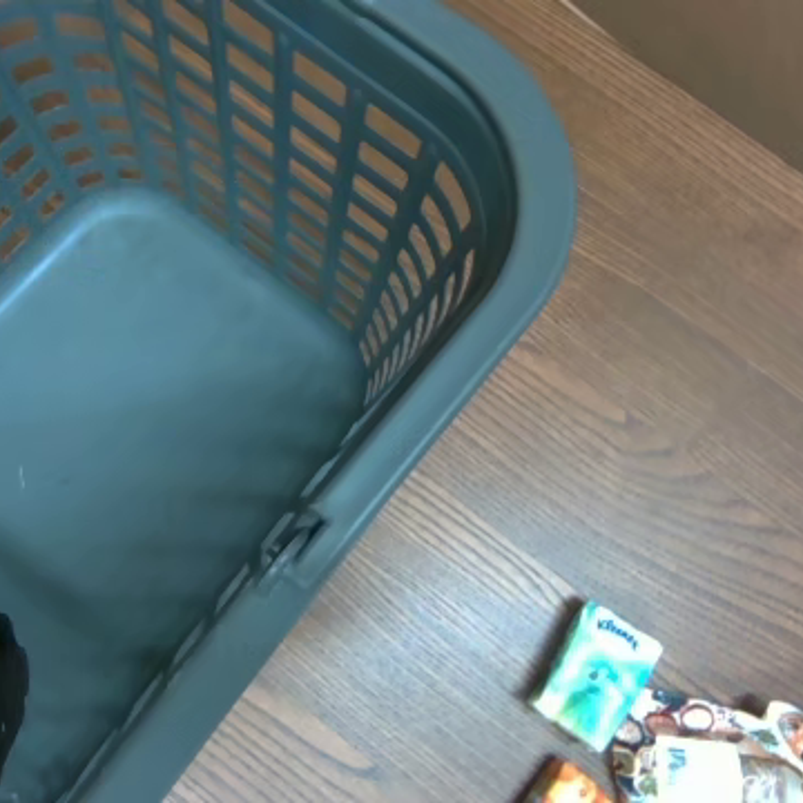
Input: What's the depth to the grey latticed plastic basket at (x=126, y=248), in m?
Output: Estimated at 0.467 metres.
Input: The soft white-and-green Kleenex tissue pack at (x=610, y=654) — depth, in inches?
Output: Close to 17.6 inches.
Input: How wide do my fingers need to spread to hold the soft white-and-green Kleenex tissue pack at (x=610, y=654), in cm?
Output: Around 5.3 centimetres, I'd say.
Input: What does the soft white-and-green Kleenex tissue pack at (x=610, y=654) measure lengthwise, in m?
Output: around 0.075 metres
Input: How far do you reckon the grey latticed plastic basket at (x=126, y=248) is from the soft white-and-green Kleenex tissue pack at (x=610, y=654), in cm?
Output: 40.0 centimetres or so.
